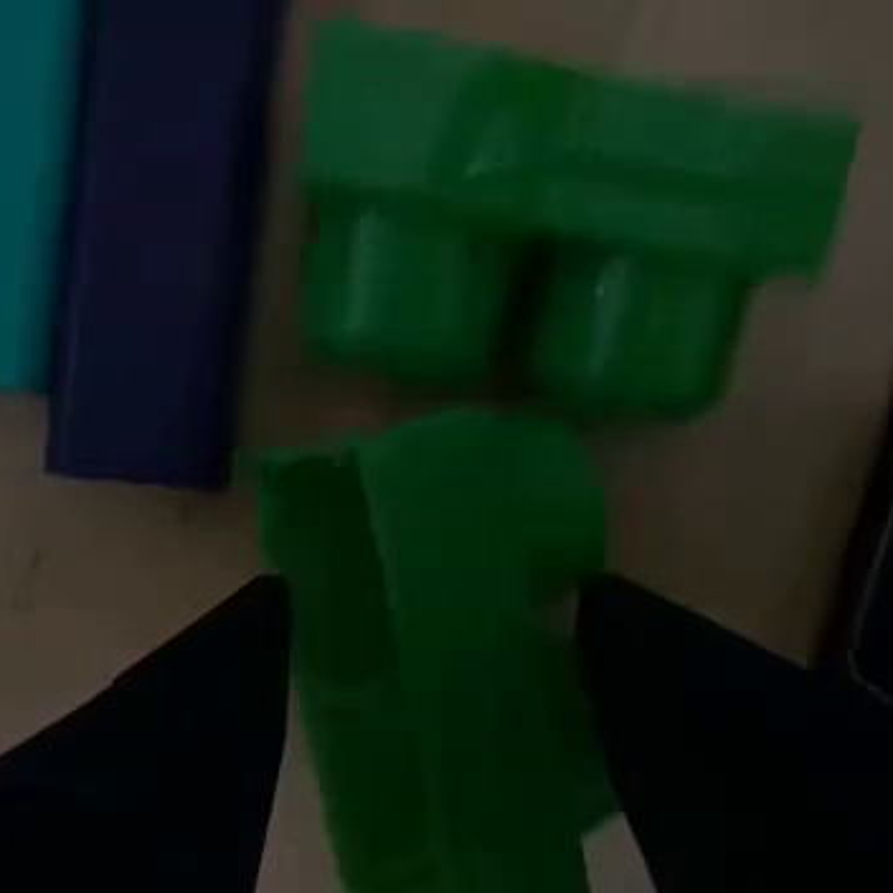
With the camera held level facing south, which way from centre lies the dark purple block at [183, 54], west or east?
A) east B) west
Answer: A
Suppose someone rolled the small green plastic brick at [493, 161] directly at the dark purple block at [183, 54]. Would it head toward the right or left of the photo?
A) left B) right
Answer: A
